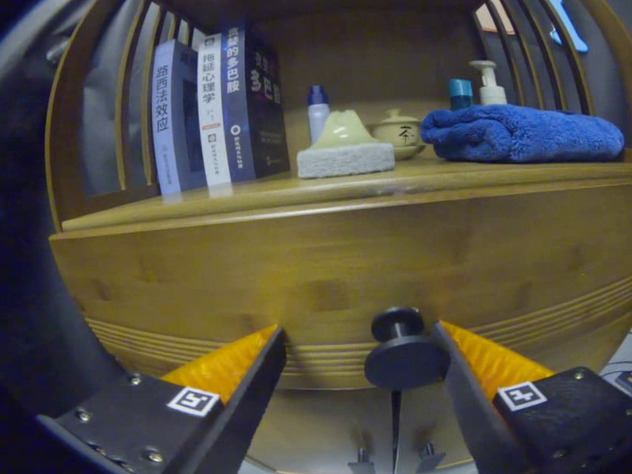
<question>how far the point at (390, 153) from the point at (399, 361)
In inches, please. Answer in a sentence.</question>
<answer>My estimate is 6.3 in.</answer>
<question>Estimate the camera's range to the point at (160, 325). In inches, please. Answer in a sentence.</question>
<answer>It's roughly 6.5 in from the lens.</answer>
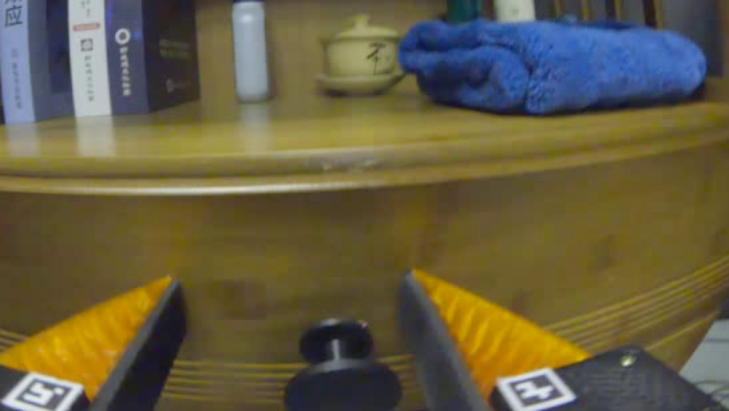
<question>how far the point at (297, 404) from the point at (468, 277)
In inches, please. Answer in a sentence.</question>
<answer>My estimate is 3.2 in.</answer>
<question>Estimate the camera's range to the point at (254, 348). In inches, please. Answer in a sentence.</question>
<answer>It's roughly 6.2 in from the lens.</answer>
